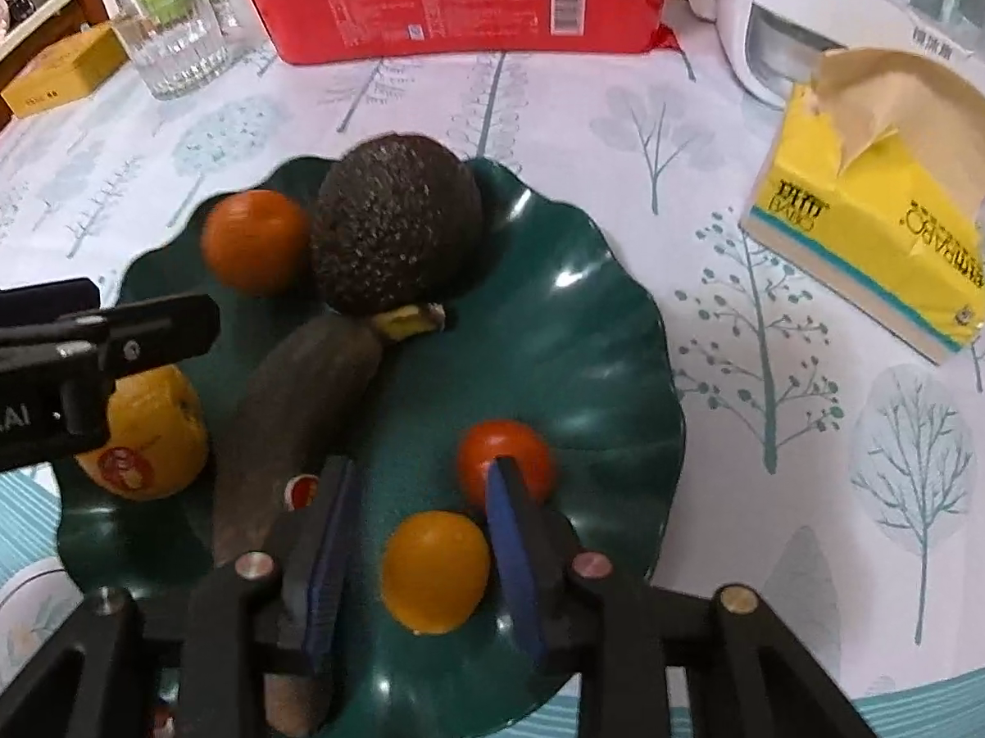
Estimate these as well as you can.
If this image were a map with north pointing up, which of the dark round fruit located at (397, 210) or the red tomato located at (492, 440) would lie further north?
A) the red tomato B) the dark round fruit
B
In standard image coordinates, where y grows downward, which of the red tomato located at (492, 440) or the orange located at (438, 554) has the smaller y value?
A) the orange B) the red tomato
B
